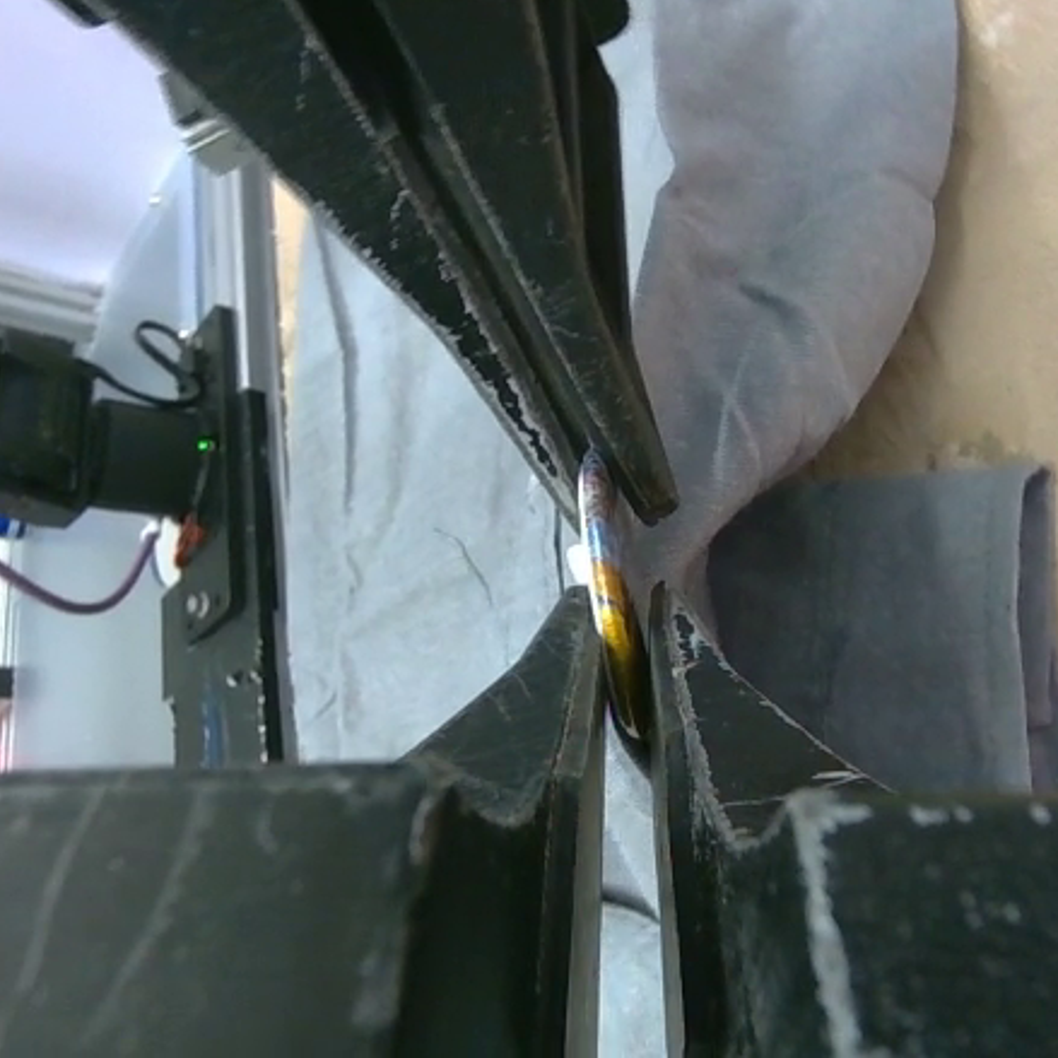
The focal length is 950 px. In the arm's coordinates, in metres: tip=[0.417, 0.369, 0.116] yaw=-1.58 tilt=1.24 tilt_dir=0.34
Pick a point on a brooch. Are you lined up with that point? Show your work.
Brooch: at (615, 569)
Spot straight below the gripper: (910, 637)
Offset right in the image ≈ 0.017 m, ignoring height (the point only appears left of the landing spot because of the viewpoint)
Offset up in the image ≈ 0.002 m
Image right, in the arm's axes = (cos(yaw), sin(yaw)) = (cos(-1.58), sin(-1.58)) = (-0.009, -1.000)
Image up, in the arm's axes = (-sin(yaw), cos(yaw)) = (1.000, -0.009)
Move = offset right · image right + offset up · image up = 0.017 · (-0.009, -1.000) + 0.002 · (1.000, -0.009) = (0.002, -0.017) m
Target = tip + move = (0.417, 0.369) + (0.002, -0.017) = (0.419, 0.352) m
Length of the move = √(0.002² + (-0.017)²) = 0.017 m
Lined up (within 0.02 m)? 0.017 < 0.02, so yes
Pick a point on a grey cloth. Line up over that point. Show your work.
Grey cloth: at (815, 218)
Spot straight below the gripper: (910, 637)
Offset right in the image ≈ -0.007 m
Offset up in the image ≈ 0.097 m
Image right, in the arm's axes = (cos(yaw), sin(yaw)) = (cos(-1.58), sin(-1.58)) = (-0.009, -1.000)
Image up, in the arm's axes = (-sin(yaw), cos(yaw)) = (1.000, -0.009)
Move = offset right · image right + offset up · image up = -0.007 · (-0.009, -1.000) + 0.097 · (1.000, -0.009) = (0.097, 0.006) m
Target = tip + move = (0.417, 0.369) + (0.097, 0.006) = (0.514, 0.375) m
Length of the move = √(0.097² + 0.006²) = 0.097 m
Lined up before moving (within 0.02 m)? 0.097 ≥ 0.02, so no
